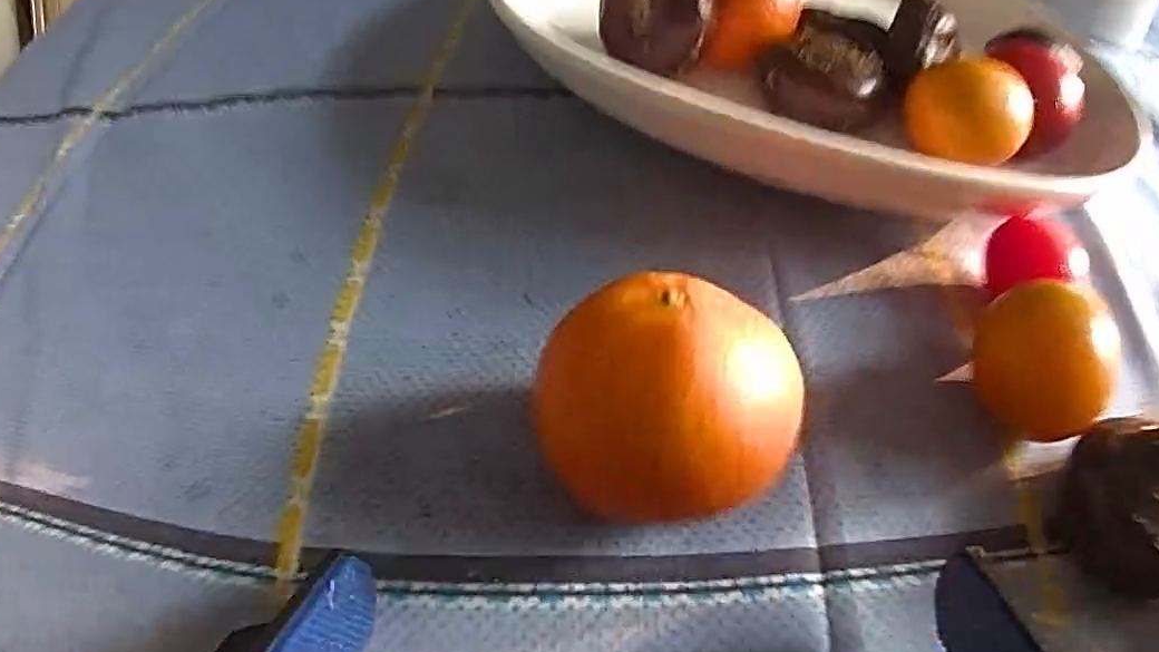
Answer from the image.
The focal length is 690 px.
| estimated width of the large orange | 1.8in |
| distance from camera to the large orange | 4.1in |
